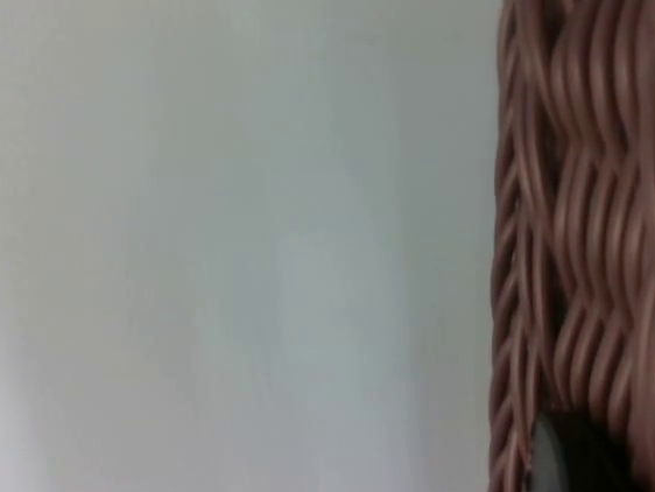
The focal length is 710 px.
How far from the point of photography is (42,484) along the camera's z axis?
0.221 m

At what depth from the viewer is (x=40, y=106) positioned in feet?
0.715

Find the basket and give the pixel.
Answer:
(594, 240)

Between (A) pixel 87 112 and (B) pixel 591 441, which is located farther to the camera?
(A) pixel 87 112

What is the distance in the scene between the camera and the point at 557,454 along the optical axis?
12.3 centimetres

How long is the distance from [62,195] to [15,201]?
13 millimetres

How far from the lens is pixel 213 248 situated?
243mm

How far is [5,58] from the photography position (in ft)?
0.698

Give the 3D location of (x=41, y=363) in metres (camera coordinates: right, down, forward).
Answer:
(-0.088, 0.036, 0.221)

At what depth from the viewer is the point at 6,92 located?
0.700 feet

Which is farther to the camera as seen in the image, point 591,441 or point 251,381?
point 251,381

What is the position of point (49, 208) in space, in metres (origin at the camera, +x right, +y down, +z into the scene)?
(-0.085, -0.012, 0.221)

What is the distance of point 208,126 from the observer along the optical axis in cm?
24.0

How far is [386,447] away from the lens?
0.885ft

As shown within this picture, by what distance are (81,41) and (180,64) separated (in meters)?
0.030

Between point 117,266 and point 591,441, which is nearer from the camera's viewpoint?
point 591,441

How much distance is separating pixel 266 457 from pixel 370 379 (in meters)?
0.047

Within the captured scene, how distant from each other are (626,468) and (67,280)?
0.554 ft
